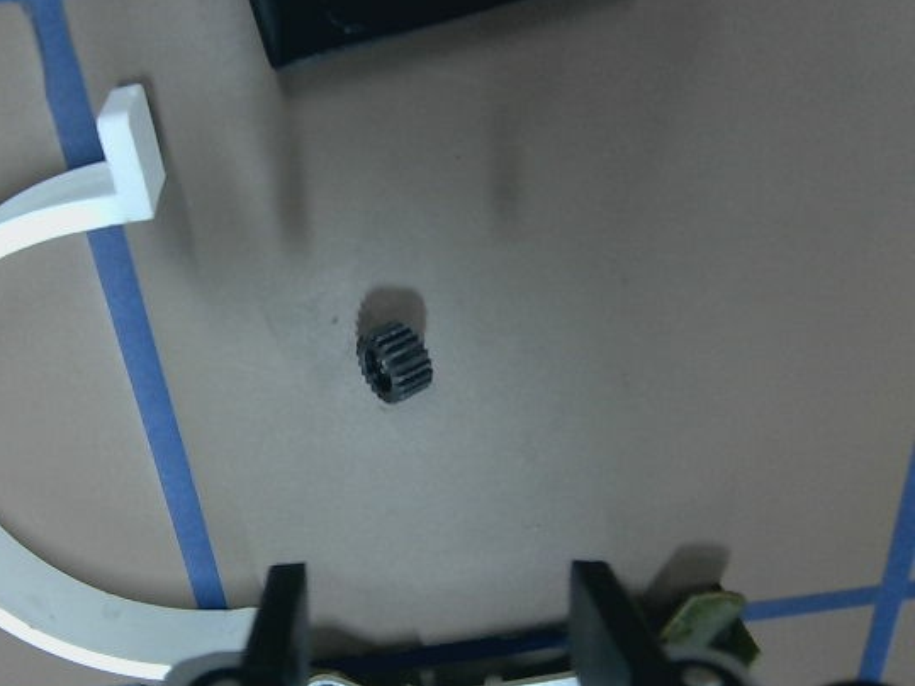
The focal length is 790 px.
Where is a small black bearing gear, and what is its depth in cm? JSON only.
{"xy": [396, 365], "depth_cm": 21.8}
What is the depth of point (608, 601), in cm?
13.6
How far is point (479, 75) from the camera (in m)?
0.198
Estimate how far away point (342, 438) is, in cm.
24.3
